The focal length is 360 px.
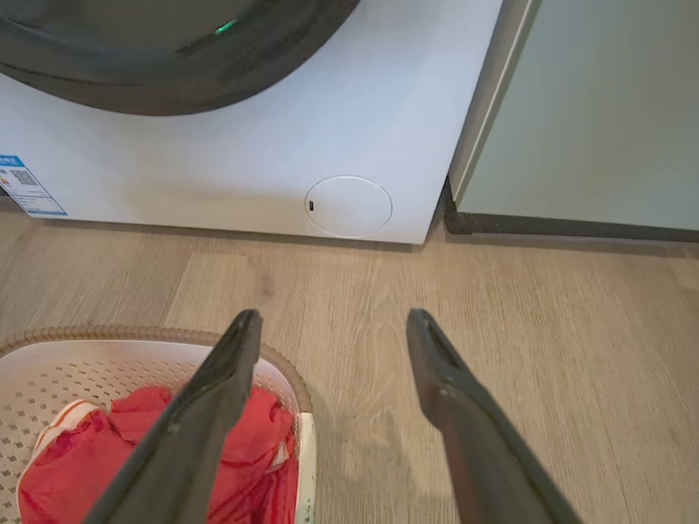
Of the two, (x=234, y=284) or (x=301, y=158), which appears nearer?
(x=301, y=158)

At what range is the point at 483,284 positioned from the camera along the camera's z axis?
529 millimetres

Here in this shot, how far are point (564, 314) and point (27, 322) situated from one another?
734 mm

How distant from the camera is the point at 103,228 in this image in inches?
21.61

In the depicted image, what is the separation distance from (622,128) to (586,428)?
0.332 metres

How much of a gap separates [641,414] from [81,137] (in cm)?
73.1

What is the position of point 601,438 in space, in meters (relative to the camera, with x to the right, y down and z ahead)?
(0.285, 0.200, 0.415)

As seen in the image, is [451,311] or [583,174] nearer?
[583,174]

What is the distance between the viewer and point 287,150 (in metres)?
0.393

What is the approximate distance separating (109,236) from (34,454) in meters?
0.332

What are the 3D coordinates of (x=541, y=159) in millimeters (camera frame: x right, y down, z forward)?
(215, -115, 414)

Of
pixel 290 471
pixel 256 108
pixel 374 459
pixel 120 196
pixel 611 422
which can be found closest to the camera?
pixel 290 471

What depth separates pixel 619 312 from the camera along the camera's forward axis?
0.516 meters

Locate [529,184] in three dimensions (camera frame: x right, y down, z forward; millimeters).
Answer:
(216, -93, 444)

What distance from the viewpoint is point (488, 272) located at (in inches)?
21.34

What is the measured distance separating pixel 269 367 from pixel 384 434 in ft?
0.605

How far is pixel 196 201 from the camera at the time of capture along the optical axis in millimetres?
470

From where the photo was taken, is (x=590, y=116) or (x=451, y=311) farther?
(x=451, y=311)

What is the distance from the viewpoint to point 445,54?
0.308m

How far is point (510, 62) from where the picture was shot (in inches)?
12.87

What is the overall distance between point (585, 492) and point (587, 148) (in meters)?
0.367

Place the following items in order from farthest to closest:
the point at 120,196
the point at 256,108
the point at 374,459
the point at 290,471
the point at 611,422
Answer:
1. the point at 120,196
2. the point at 611,422
3. the point at 374,459
4. the point at 256,108
5. the point at 290,471

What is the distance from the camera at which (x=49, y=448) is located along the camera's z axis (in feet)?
1.021
